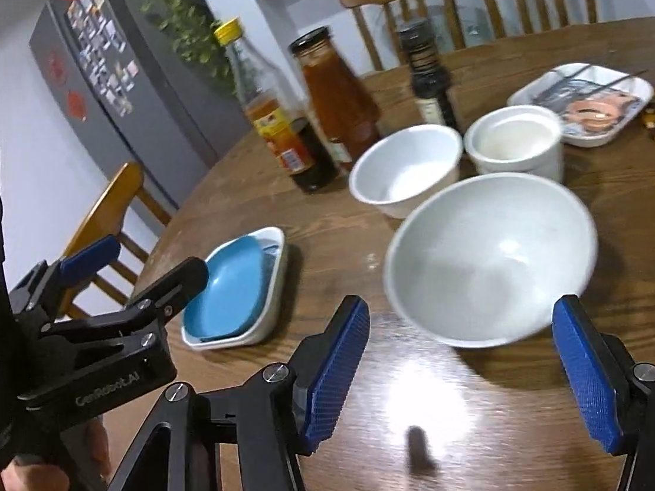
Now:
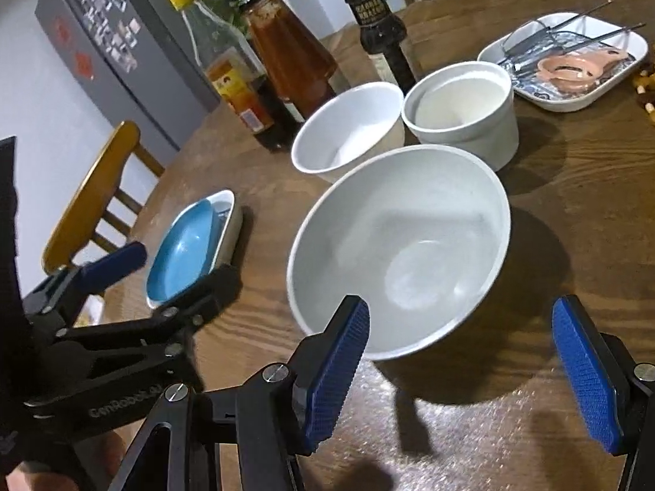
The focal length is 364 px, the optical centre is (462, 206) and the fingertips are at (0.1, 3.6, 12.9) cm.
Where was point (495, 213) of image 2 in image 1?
[576, 223]
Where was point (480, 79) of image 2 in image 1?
[527, 121]
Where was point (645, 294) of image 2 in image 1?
out of view
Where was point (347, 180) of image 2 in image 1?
[431, 206]
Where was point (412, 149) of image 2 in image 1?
[491, 176]
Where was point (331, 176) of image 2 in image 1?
[394, 208]
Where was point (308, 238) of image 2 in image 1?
[400, 258]
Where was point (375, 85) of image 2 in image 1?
[426, 127]
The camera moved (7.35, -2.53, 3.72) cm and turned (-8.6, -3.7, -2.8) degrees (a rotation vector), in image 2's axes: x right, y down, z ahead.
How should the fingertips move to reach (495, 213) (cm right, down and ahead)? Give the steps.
In image 1: (576, 223)
Lens distortion: small
Corrected for the turn = (576, 223) rotated by (8.6, 3.7, 2.8) degrees = (603, 174)
Disparity in x = 603 - 495 = 108 px
Pixels from centre = 603 - 462 = 141 px
Depth = (focal length × move right - pixels from centre × move ahead) / disparity = (364 × 7.35 - 141 × 3.72) / 108 = (2675.4 - 524.52) / 108 = 2150.88 / 108 = 19.9 cm
Right of the camera = (x - centre x) × depth / focal length = (495 - 462) × 19.9 / 364 = 1.8 cm
Down from the camera = (y - centre y) × depth / focal length = (213 - 206) × 19.9 / 364 = 0.4 cm
From the fingertips = (right, down, depth) - fingertips = (1.8, 0.4, 19.9) - (0.1, 3.6, 12.9) = (1.7, -3.2, 7.0) cm
Would closing now pinch that exact spot? no
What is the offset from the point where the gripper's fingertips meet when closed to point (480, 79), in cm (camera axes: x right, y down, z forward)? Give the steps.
In image 1: (527, 121)
Lens distortion: small
Corrected for the turn = (527, 121) rotated by (8.6, 3.7, 2.8) degrees = (561, 63)
Disparity in x = 561 - 480 = 81 px
Pixels from centre = 561 - 462 = 99 px
Depth = (focal length × move right - pixels from centre × move ahead) / disparity = (364 × 7.35 - 99 × 3.72) / 81 = (2675.4 - 368.28) / 81 = 2307.12 / 81 = 28.5 cm
Right of the camera ≈ 1.5 cm
Down from the camera ≈ -10.4 cm
From the fingertips = (right, down, depth) - fingertips = (1.5, -10.4, 28.5) - (0.1, 3.6, 12.9) = (1.4, -14.0, 15.6) cm
Would closing now pinch that exact spot? no
